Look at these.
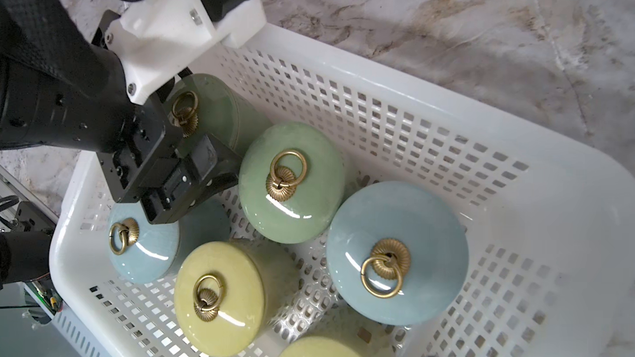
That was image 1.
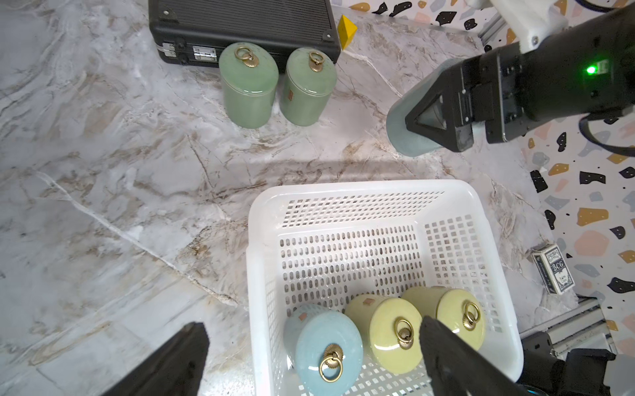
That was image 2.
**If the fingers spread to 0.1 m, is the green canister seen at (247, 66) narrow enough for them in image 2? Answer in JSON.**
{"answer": true}

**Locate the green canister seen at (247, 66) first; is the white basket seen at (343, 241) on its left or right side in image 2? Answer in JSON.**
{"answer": "right"}

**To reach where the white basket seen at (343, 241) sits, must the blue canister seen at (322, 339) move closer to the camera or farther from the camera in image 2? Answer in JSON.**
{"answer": "farther"}

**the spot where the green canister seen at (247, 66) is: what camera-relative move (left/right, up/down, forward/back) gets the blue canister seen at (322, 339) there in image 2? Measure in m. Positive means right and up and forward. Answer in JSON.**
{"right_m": -0.097, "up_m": 0.306, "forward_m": 0.055}

